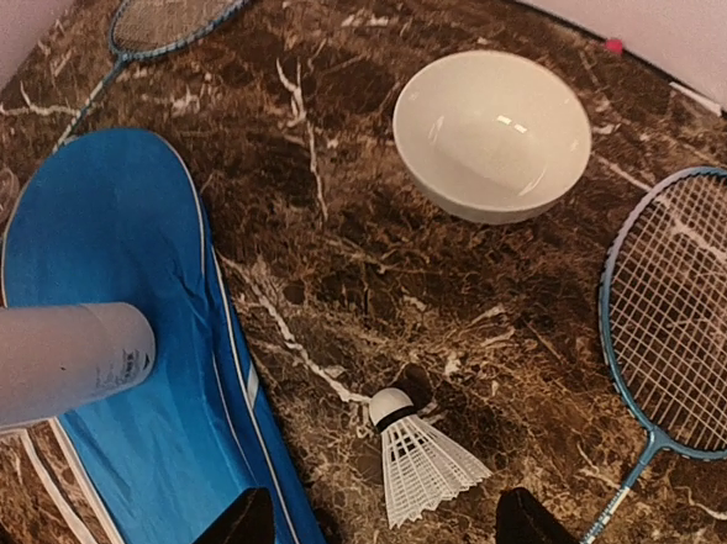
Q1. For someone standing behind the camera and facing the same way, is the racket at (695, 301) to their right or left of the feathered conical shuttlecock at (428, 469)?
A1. right

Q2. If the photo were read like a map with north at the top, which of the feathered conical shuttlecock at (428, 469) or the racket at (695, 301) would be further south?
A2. the feathered conical shuttlecock

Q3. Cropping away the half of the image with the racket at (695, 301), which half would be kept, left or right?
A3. left

